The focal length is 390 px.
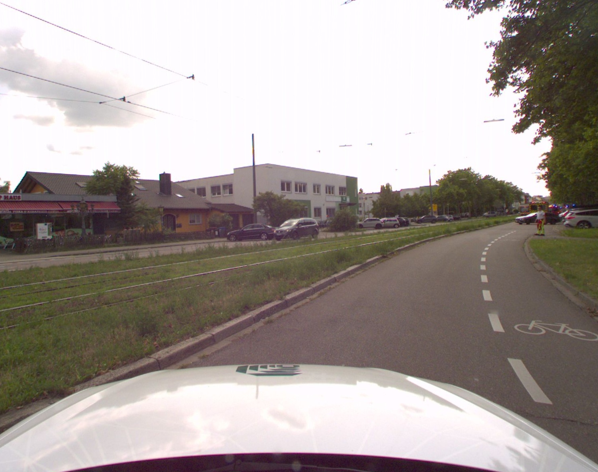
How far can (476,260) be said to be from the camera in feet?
42.3

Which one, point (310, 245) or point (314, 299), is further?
point (310, 245)

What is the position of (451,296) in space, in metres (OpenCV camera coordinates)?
(2.73, 1.08, 7.48)

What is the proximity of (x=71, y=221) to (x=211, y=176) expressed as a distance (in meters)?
24.0

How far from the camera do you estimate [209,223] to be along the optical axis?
133 ft

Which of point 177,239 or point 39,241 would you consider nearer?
point 39,241

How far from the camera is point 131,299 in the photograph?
7396mm

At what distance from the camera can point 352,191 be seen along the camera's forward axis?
7559 centimetres

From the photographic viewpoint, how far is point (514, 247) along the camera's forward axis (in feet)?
55.1

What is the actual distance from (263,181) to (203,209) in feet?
37.2

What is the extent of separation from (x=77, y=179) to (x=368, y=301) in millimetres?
42563

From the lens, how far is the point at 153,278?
34.6 ft

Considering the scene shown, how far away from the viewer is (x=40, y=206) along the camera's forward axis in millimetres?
26898

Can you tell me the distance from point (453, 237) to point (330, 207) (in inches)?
1706

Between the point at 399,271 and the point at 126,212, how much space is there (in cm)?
2928

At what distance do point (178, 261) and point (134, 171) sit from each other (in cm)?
2340

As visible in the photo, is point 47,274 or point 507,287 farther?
point 47,274

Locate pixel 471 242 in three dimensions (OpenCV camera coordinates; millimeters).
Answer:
(8476, 257, 20374)

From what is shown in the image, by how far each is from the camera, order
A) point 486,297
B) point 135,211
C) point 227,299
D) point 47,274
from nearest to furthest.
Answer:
point 227,299
point 486,297
point 47,274
point 135,211

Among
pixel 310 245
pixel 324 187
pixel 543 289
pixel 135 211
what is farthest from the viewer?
pixel 324 187

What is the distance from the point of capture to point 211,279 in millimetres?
9712

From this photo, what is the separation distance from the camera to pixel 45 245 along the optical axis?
24.3 m

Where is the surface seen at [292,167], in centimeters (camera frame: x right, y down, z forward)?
(-122, -1017, 5785)
